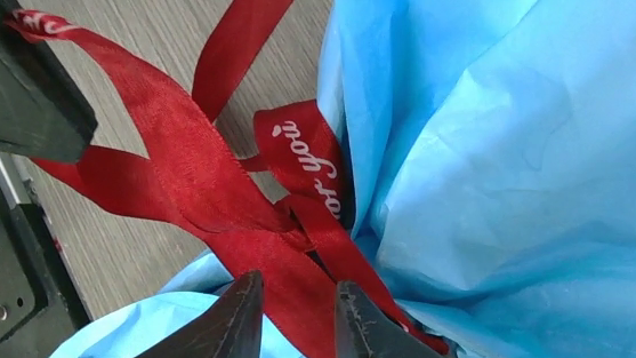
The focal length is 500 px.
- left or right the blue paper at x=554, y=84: right
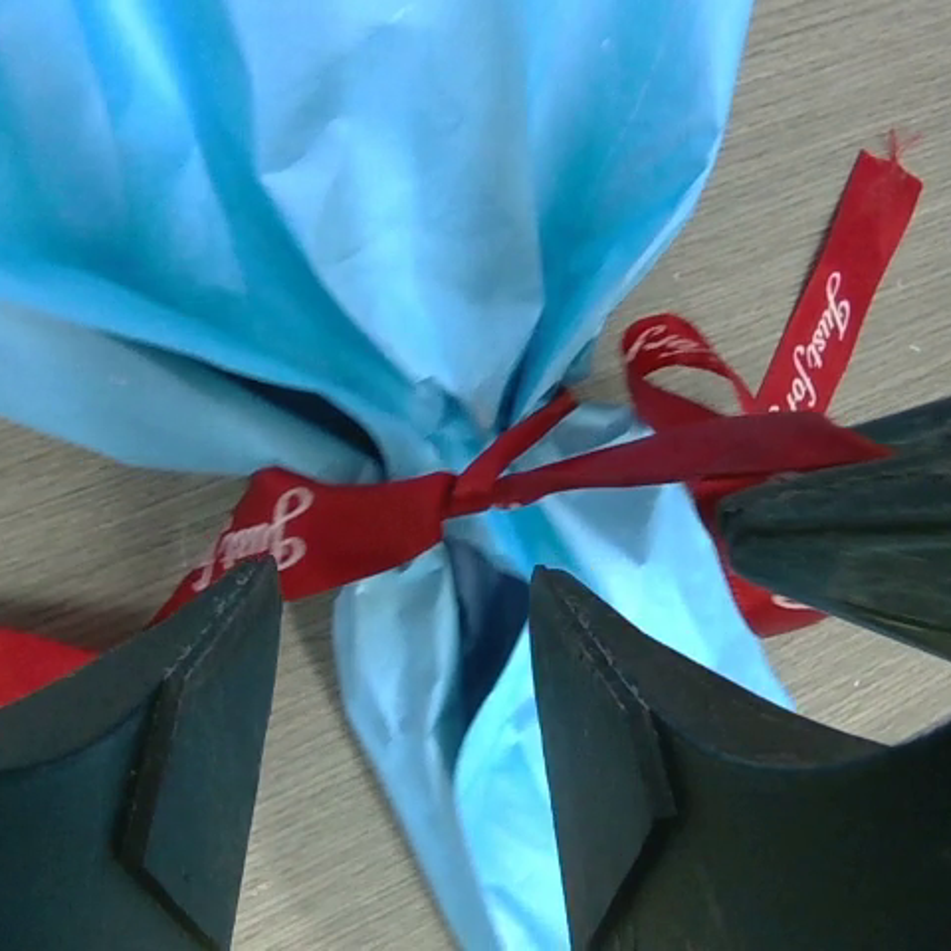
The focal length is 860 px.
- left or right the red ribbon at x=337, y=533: left
